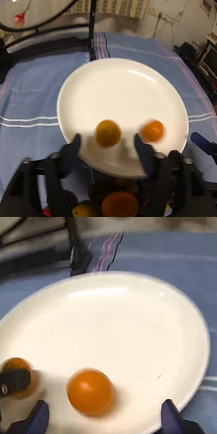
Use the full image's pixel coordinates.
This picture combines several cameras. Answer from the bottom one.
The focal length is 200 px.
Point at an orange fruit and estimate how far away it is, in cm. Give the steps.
Location: (91, 392)
Edge pixels: (75, 409), (108, 378)
Span in pixels = sqrt((108 - 75)^2 + (409 - 378)^2) = 45 px
Physical span: about 3.6 cm
Distance from the camera = focal length * physical span / span in pixels = 200 * 3.6 / 45 = 16.0 cm
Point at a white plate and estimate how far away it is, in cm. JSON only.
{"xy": [105, 280], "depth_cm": 28.5}
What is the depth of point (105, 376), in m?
0.159
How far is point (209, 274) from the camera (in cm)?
30.8
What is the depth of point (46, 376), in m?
0.210
